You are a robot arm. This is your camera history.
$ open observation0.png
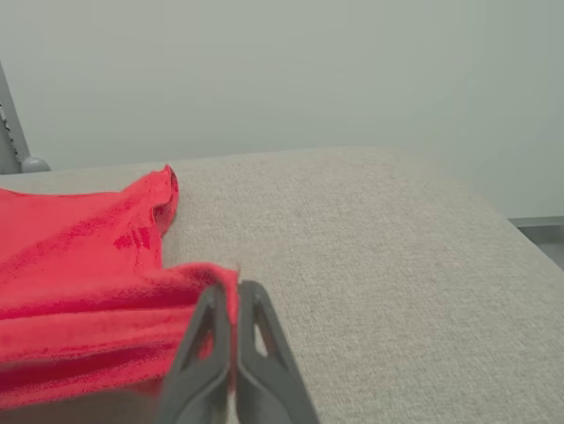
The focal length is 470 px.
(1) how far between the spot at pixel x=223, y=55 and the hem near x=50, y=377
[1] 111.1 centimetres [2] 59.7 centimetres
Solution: 2
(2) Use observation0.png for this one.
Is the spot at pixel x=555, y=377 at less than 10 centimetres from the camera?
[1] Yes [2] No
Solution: 2
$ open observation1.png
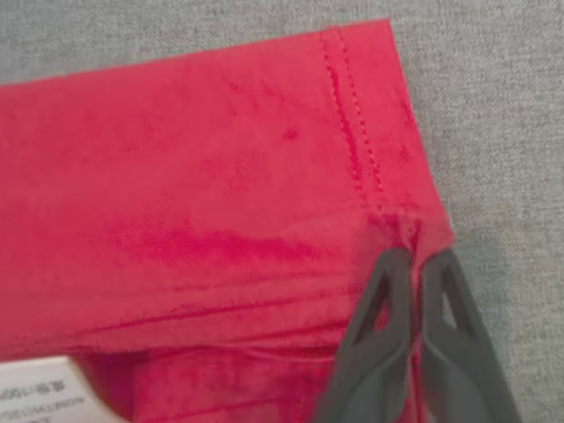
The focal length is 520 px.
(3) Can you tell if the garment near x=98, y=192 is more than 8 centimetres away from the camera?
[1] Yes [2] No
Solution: 1
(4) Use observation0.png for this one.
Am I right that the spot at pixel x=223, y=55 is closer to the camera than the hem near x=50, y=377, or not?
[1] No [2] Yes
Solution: 1
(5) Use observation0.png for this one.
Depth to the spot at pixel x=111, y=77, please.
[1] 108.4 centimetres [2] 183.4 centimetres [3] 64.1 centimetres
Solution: 3
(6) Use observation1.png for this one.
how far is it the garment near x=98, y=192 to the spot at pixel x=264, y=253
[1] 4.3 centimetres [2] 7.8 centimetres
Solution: 1
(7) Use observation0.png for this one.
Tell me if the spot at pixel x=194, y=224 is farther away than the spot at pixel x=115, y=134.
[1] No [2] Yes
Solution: 1
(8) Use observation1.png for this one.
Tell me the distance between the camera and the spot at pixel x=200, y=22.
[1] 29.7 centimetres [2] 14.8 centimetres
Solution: 2
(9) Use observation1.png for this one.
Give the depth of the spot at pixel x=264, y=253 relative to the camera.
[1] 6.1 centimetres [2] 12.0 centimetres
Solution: 2
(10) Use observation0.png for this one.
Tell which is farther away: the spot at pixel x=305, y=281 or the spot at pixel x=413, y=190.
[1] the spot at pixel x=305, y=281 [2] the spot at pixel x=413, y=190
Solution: 2
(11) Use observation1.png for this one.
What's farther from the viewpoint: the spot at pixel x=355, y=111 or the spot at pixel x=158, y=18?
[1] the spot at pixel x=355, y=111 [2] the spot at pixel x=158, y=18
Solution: 2
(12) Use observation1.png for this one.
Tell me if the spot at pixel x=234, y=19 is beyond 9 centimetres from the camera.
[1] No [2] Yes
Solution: 2
